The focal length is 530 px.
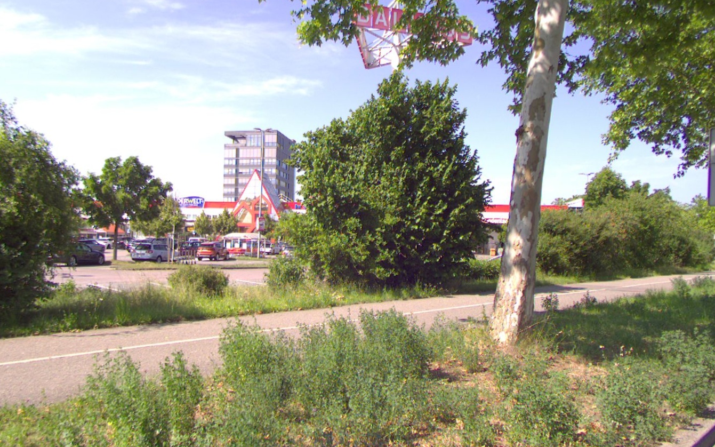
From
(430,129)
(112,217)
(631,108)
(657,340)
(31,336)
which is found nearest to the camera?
(31,336)

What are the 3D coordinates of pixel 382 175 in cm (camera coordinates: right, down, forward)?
(76, -148, 1724)

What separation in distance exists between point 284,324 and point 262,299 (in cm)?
251

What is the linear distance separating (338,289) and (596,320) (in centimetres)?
626

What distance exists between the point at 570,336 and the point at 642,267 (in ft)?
100

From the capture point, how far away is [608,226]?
28.2 metres

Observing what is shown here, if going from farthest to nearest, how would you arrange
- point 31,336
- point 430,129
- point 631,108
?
point 631,108
point 430,129
point 31,336

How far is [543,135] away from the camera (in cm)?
668

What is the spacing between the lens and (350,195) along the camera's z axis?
49.6ft

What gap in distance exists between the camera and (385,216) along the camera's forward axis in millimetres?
14819

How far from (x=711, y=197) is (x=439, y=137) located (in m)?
6.86

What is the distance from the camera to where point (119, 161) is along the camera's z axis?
33.5 meters

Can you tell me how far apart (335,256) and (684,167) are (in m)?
12.9

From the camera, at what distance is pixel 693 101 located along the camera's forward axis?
754 inches

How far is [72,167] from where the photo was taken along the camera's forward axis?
29.3ft

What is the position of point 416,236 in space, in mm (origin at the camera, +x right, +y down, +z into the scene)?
(1696, 366, 16015)

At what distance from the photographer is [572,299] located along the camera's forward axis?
15.0 meters

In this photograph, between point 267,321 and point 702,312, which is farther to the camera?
point 702,312

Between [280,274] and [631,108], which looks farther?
[631,108]

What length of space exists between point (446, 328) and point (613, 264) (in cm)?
2784

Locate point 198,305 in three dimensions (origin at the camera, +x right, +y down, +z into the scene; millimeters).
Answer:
(-3192, 1577, 10287)

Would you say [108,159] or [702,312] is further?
[108,159]

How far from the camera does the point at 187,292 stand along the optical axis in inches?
449
